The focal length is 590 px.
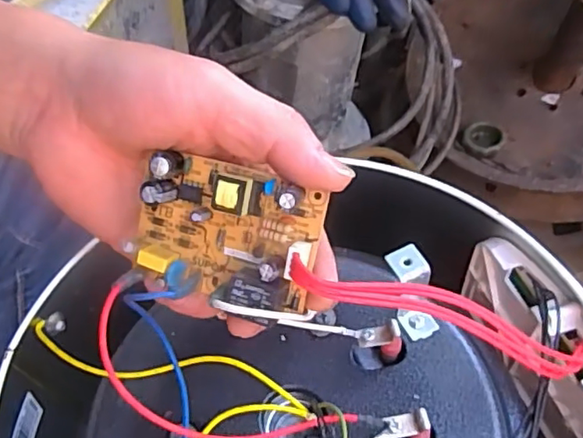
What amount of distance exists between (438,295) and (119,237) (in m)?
0.138

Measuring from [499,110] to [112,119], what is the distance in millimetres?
600

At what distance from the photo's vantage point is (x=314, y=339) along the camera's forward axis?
11.47 inches

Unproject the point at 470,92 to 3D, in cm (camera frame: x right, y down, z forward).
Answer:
(21.2, -15.0, 74.8)

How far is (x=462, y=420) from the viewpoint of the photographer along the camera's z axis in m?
0.264

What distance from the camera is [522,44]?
29.37 inches

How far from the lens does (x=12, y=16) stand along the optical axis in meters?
0.233

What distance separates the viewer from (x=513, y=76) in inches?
28.95

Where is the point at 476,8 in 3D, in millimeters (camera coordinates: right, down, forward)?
(226, -258, 779)

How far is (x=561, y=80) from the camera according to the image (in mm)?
707

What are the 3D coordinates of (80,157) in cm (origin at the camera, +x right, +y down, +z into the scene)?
(-8.6, -2.4, 23.3)

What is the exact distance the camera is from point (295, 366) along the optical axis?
0.935 ft

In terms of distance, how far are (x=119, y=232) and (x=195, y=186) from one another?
0.051m

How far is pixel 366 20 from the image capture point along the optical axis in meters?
0.478

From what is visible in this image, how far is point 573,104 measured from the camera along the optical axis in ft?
2.321
